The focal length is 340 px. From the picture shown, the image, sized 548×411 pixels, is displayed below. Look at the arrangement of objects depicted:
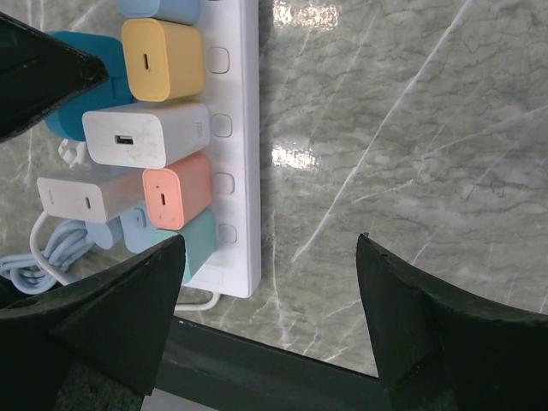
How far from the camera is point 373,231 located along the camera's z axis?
0.26 m

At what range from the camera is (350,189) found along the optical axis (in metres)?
0.25

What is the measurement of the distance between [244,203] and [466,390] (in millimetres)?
198

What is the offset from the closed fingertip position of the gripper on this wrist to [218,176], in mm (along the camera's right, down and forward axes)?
(-39, -38, 94)

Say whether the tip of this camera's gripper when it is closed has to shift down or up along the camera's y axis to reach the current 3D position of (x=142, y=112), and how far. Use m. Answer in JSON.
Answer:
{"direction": "up", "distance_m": 0.068}

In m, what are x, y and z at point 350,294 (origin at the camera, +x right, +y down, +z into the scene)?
(0.060, 0.077, 0.287)

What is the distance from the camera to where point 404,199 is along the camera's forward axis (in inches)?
9.61

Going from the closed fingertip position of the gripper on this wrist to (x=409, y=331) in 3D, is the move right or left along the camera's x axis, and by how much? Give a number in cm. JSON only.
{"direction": "right", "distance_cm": 3.9}

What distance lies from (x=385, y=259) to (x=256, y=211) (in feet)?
0.53

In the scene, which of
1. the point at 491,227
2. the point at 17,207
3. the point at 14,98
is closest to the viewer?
the point at 14,98

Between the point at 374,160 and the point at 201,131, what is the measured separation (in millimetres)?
122

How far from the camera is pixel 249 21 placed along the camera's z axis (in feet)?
0.68

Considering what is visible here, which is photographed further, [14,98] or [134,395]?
[14,98]

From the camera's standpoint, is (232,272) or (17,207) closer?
(232,272)

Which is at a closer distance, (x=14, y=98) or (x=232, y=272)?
(x=14, y=98)

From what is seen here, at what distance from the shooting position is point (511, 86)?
201 millimetres

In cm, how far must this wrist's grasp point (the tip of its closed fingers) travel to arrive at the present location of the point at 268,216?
13.3

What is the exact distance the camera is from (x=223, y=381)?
37.2 cm

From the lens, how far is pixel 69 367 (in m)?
0.07

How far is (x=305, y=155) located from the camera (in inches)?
9.98

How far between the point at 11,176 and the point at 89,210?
0.21m

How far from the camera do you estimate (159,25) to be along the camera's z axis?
0.569 feet

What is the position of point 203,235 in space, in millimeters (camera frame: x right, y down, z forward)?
(-56, 23, 245)

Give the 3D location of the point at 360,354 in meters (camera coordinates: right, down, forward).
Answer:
(0.074, 0.138, 0.308)

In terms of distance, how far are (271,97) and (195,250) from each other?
0.12 m

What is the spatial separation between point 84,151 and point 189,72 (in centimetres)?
17.1

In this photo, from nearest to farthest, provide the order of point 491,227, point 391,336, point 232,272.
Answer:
1. point 391,336
2. point 491,227
3. point 232,272
